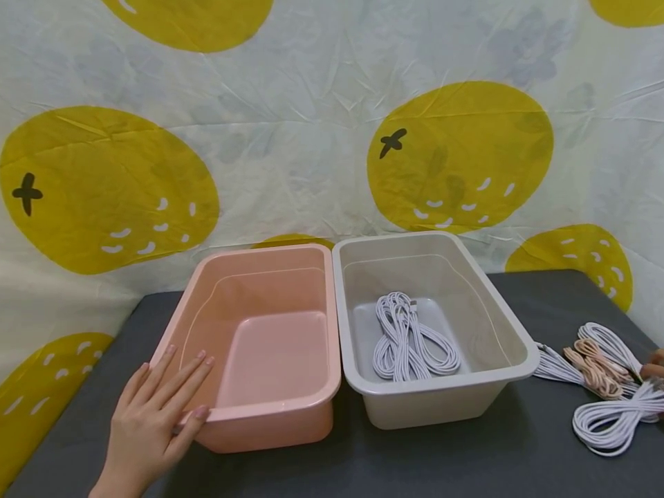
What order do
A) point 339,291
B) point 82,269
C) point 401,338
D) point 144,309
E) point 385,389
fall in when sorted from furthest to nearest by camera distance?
point 144,309, point 82,269, point 401,338, point 339,291, point 385,389

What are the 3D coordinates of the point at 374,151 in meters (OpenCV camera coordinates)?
(0.077, -0.196, 0.580)

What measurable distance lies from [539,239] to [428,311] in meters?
0.308

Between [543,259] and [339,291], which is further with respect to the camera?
[543,259]

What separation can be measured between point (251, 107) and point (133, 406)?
48.4cm

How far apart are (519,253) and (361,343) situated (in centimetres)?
42.4

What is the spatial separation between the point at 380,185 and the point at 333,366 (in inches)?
15.30

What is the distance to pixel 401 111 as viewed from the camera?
52.9 centimetres

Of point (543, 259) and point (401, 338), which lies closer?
point (401, 338)

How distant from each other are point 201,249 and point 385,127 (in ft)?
1.571

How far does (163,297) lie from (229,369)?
13.23 inches

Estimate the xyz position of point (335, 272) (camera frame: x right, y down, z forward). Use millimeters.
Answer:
(7, 42, 522)

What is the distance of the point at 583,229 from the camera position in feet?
2.084

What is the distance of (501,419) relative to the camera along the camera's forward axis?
45.8 cm

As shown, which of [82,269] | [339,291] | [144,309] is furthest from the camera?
[144,309]

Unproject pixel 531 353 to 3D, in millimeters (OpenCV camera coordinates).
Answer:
(227, 132, 354)

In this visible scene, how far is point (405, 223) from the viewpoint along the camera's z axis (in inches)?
26.61

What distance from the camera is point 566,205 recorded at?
0.609 m

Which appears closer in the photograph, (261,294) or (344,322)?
(344,322)

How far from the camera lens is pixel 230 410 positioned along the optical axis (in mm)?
348

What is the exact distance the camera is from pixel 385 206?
25.84 inches

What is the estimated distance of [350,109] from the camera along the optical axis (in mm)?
533

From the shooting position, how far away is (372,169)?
1.982 feet
